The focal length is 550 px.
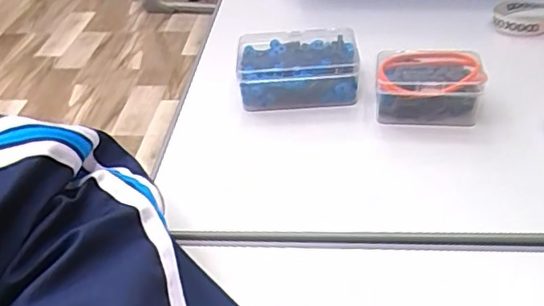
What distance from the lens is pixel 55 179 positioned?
25.6 cm

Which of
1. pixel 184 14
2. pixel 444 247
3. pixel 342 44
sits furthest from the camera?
pixel 184 14

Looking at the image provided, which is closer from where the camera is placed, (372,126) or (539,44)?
(372,126)

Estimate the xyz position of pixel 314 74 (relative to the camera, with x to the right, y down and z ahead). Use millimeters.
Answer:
(31, -58, 406)

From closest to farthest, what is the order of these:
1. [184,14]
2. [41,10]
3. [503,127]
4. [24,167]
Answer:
[24,167], [503,127], [184,14], [41,10]

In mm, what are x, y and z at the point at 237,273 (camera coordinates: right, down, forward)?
(-21, 73, 331)

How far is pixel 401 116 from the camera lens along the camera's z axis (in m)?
0.398

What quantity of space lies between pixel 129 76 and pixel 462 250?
1477 mm

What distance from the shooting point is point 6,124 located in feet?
0.840

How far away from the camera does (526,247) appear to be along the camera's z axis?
30.4 cm

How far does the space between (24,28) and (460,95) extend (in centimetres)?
197.2

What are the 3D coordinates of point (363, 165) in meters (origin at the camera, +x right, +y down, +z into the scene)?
(0.069, 0.009, 0.414)

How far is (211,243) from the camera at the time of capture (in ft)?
1.056

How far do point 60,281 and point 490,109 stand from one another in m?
0.310

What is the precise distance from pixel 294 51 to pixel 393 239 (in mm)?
195

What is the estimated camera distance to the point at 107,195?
0.269 meters

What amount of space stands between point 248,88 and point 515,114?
196 mm

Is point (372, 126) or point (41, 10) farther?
point (41, 10)

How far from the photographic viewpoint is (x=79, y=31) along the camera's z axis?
2.000m

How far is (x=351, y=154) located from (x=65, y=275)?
0.236 meters

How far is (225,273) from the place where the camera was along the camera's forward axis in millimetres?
331

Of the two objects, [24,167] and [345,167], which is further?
[345,167]

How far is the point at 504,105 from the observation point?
400mm
